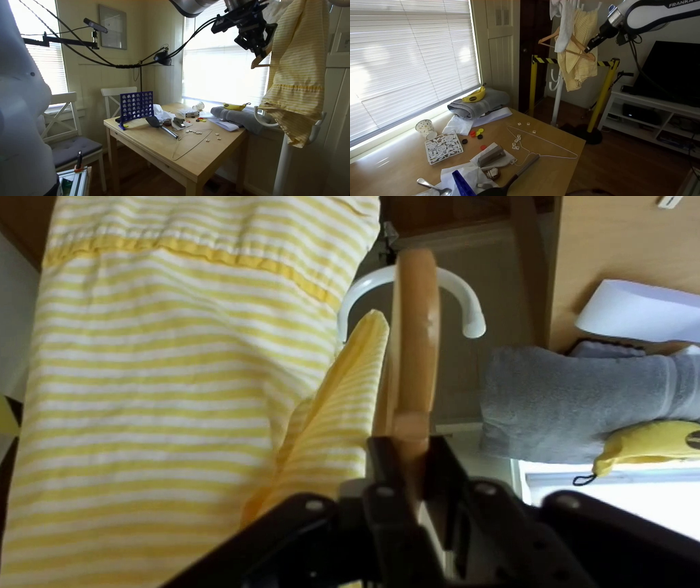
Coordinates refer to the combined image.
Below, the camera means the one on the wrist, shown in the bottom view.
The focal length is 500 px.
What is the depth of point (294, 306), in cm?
22.6
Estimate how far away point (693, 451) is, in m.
0.733
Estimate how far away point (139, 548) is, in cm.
16.6
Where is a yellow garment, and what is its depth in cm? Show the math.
Location: (166, 420)
Endpoints: (28, 383), (290, 420)
Apparent span = √((290 - 28)² + (420 - 383)²) = 265 px
Physical span ≈ 10.3 cm
Distance from the camera = focal length · physical span / apparent span = 500 · 10.3 / 265 = 19.4 cm
